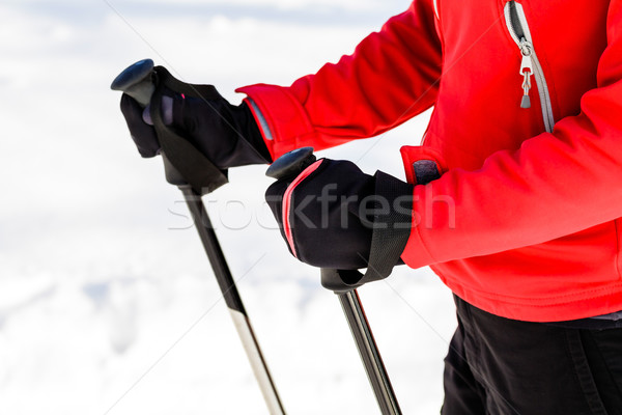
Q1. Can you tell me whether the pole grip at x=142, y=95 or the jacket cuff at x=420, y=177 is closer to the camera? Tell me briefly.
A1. The jacket cuff, I think.

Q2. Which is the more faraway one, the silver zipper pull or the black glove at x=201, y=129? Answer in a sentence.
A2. The black glove sits farther back.

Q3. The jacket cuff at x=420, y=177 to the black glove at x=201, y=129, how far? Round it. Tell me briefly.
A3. Roughly 12 inches in a straight line.

